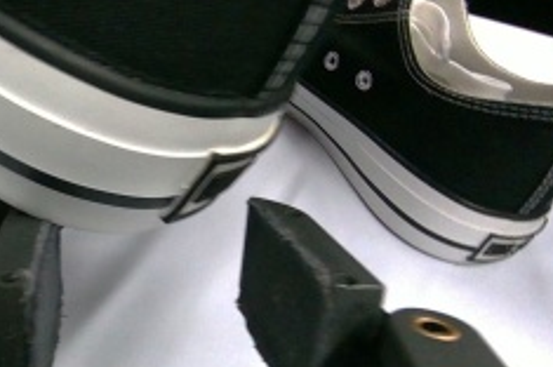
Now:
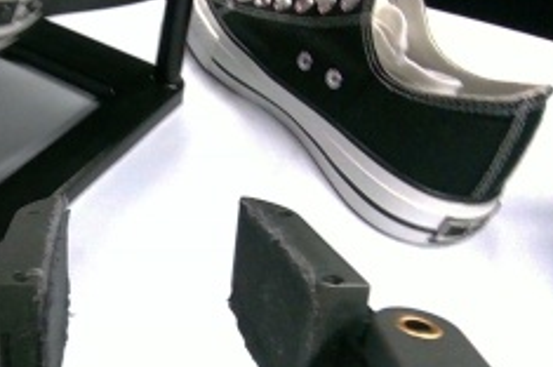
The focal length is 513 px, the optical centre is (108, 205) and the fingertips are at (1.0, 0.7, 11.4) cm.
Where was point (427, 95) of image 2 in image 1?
[472, 99]
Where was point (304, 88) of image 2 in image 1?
[332, 91]
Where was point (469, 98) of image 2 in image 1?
[523, 104]
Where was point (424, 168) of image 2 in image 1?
[467, 180]
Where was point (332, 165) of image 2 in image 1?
[362, 176]
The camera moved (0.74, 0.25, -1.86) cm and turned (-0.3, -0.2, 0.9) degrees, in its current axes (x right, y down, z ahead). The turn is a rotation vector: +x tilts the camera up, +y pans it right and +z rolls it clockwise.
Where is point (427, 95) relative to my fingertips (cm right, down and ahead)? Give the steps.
Match in image 1: (472, 99)
Lens distortion: small
Without the rotation = (472, 99) rotated by (0.3, 0.2, -0.9) degrees = (473, 90)
Disparity in x = 473 − 427 = 46 px
Pixels from centre = 473 − 108 = 365 px
Depth = (focal length × move right − pixels from centre × move ahead) / disparity = (513 × 0.74 − 365 × (-1.86)) / 46 = (379.62 − (-678.9)) / 46 = 1058.52 / 46 = 23.0 cm
Right of the camera = (x − centre x) × depth / focal length = (427 − 108) × 23.0 / 513 = 14.3 cm
Down from the camera = (y − centre y) × depth / focal length = (95 − 205) × 23.0 / 513 = -4.9 cm
From the fingertips = (right, down, depth) − fingertips = (14.3, -4.9, 23.0) − (1.0, 0.7, 11.4) = (13.3, -5.6, 11.6) cm
Between the fingers? no
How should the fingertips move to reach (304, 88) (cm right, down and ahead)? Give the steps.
Match in image 1: (332, 91)
Lens distortion: small
Without the rotation = (332, 91) rotated by (0.3, 0.2, -0.9) degrees = (333, 84)
Disparity in x = 333 − 304 = 29 px
Pixels from centre = 333 − 108 = 225 px
Depth = (focal length × move right − pixels from centre × move ahead) / disparity = (513 × 0.74 − 225 × (-1.86)) / 29 = (379.62 − (-418.5)) / 29 = 798.12 / 29 = 27.5 cm
Right of the camera = (x − centre x) × depth / focal length = (304 − 108) × 27.5 / 513 = 10.5 cm
Down from the camera = (y − centre y) × depth / focal length = (88 − 205) × 27.5 / 513 = -6.3 cm
From the fingertips = (right, down, depth) − fingertips = (10.5, -6.3, 27.5) − (1.0, 0.7, 11.4) = (9.5, -7.0, 16.1) cm
Between the fingers? no
